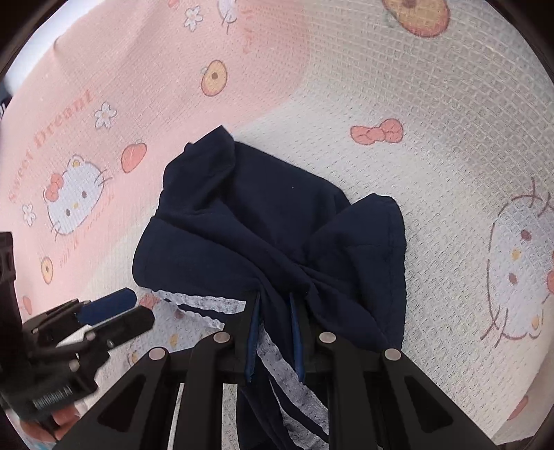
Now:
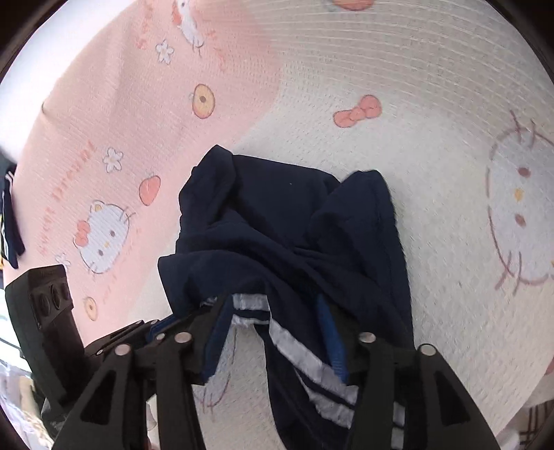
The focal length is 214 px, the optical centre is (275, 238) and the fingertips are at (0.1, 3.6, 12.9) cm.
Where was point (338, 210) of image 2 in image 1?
[347, 230]
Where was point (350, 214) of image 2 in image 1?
[359, 237]
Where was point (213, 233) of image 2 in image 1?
[198, 220]
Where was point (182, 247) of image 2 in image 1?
[158, 226]
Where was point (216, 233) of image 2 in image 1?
[203, 220]
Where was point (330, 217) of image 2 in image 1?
[338, 235]
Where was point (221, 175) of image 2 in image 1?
[218, 159]
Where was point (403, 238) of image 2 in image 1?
[406, 274]
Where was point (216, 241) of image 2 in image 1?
[202, 230]
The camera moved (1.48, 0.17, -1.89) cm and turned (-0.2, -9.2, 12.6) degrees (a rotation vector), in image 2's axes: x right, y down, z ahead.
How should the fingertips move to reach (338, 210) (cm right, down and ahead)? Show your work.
In image 1: (347, 230)
Lens distortion: small
Corrected for the turn = (347, 230) rotated by (0.2, 9.2, -12.6) degrees = (384, 208)
Parallax in x = 384 - 338 = 46 px
Pixels from centre = 384 - 275 = 109 px
Depth = (focal length * move right - pixels from centre * move ahead) / parallax = (214 * 1.48 - 109 * (-1.89)) / 46 = (316.72 - (-206.01)) / 46 = 522.73 / 46 = 11.4 cm
Right of the camera = (x - centre x) * depth / focal length = (338 - 275) * 11.4 / 214 = 3.4 cm
Down from the camera = (y - centre y) * depth / focal length = (210 - 238) * 11.4 / 214 = -1.5 cm
From the fingertips = (right, down, depth) - fingertips = (3.4, -1.5, 11.4) - (0.1, 3.6, 12.9) = (3.3, -5.1, -1.5) cm
Between the fingers? no
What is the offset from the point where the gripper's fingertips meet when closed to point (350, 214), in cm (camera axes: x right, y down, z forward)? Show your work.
In image 1: (359, 237)
Lens distortion: small
Corrected for the turn = (359, 237) rotated by (0.2, 9.2, -12.6) degrees = (399, 212)
Parallax in x = 399 - 350 = 49 px
Pixels from centre = 399 - 275 = 124 px
Depth = (focal length * move right - pixels from centre * move ahead) / parallax = (214 * 1.48 - 124 * (-1.89)) / 49 = (316.72 - (-234.36)) / 49 = 551.08 / 49 = 11.2 cm
Right of the camera ≈ 4.1 cm
Down from the camera ≈ -1.3 cm
From the fingertips = (right, down, depth) - fingertips = (4.1, -1.3, 11.2) - (0.1, 3.6, 12.9) = (4.0, -4.9, -1.7) cm
Between the fingers? no
